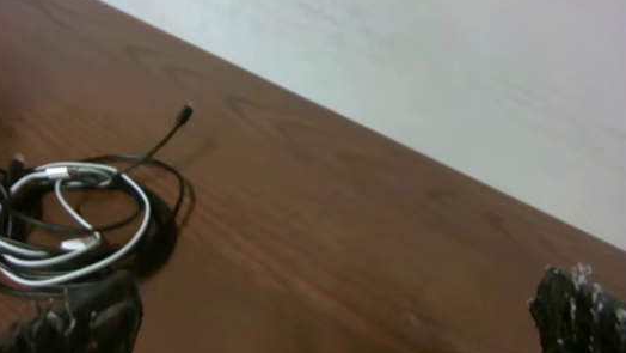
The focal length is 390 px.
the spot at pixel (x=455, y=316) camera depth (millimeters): 385
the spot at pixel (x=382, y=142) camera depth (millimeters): 608
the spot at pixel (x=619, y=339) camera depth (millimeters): 65
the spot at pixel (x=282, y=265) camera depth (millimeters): 383
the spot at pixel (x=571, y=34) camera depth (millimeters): 456
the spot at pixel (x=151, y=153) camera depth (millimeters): 444
